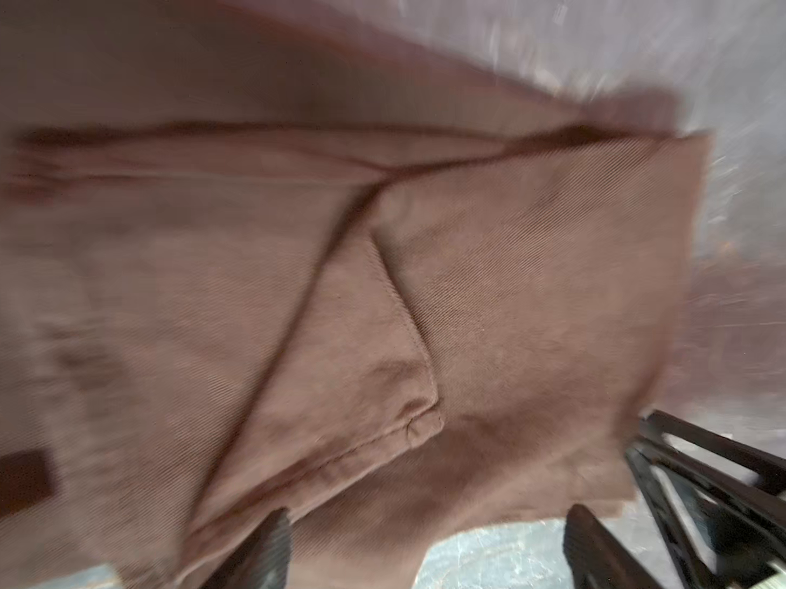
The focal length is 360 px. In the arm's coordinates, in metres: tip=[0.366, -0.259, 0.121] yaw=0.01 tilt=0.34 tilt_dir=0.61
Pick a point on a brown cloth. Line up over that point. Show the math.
Brown cloth: pixel (351, 324)
Going straight down, the gripper lands at: (374, 382)
Error right in the image ≈ -0.009 m
Error up in the image ≈ 0.026 m
Image right, in the arm's axes = (cos(yaw), sin(yaw)) = (cos(0.01), sin(0.01)) = (1.000, 0.010)
Image up, in the arm's axes = (-sin(yaw), cos(yaw)) = (-0.010, 1.000)
Move = error right · image right + error up · image up = -0.009 · (1.000, 0.010) + 0.026 · (-0.010, 1.000) = (-0.009, 0.026) m
Goal = tip + move = (0.366, -0.259) + (-0.009, 0.026) = (0.357, -0.233) m
Length of the move = √((-0.009)² + 0.026²) = 0.028 m
Already lined up (within 0.02 m)? 0.028 ≥ 0.02, so no
